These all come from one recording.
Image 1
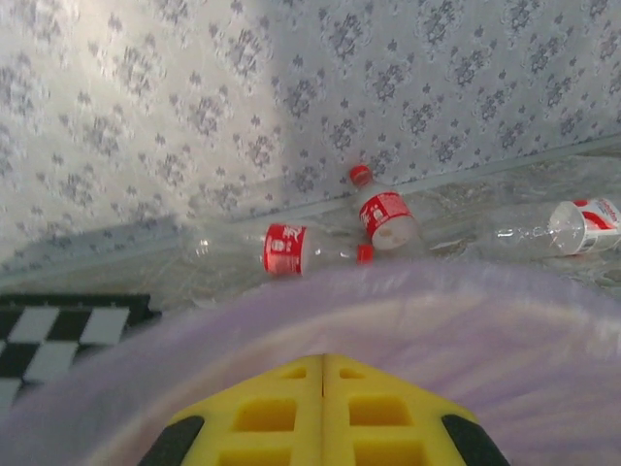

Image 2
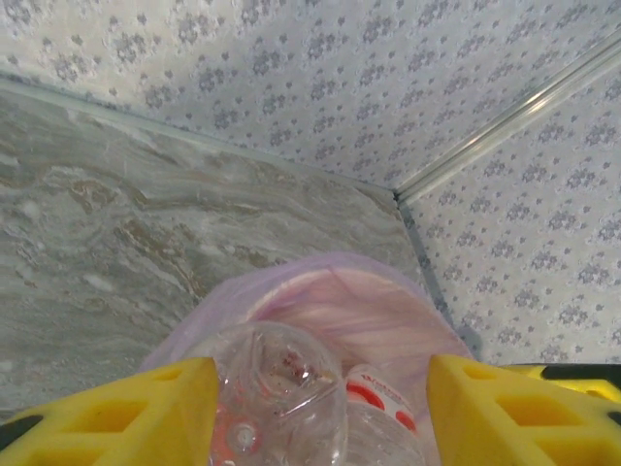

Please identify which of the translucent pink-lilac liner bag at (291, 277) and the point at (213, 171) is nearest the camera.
the translucent pink-lilac liner bag at (291, 277)
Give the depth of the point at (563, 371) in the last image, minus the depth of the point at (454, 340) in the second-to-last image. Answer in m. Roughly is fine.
0.05 meters
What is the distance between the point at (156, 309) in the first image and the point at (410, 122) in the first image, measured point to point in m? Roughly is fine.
~0.42 meters
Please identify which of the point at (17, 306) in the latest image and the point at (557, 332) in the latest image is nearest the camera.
the point at (17, 306) in the latest image
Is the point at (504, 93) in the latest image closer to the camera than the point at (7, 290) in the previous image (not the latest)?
no
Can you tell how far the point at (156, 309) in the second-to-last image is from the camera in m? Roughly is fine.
~0.47 meters
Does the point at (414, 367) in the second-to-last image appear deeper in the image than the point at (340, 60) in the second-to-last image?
no
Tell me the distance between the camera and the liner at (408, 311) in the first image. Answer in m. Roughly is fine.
~0.12 meters
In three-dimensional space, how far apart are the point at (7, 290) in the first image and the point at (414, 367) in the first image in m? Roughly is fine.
~0.58 meters
